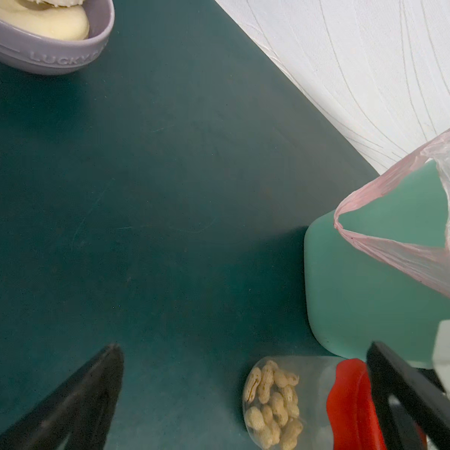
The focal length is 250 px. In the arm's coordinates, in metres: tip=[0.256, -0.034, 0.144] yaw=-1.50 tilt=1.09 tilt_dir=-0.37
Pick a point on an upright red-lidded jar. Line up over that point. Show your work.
Upright red-lidded jar: at (278, 405)
Where the gripper would land: (130, 356)
Error right in the picture ≈ 0.133 m
Error up in the picture ≈ -0.039 m
Picture right, in the arm's axes = (cos(yaw), sin(yaw)) = (cos(-1.50), sin(-1.50)) = (0.071, -0.997)
Picture up, in the arm's axes = (-sin(yaw), cos(yaw)) = (0.997, 0.071)
Move = error right * picture right + error up * picture up = 0.133 * (0.071, -0.997) + (-0.039) * (0.997, 0.071) = (-0.029, -0.135) m
New position = tip + move = (0.256, -0.034) + (-0.029, -0.135) = (0.227, -0.169) m
Distance to move = sqrt((-0.029)^2 + (-0.135)^2) = 0.138 m
Lined up before moving (within 0.02 m)? 0.138 >= 0.02, so no
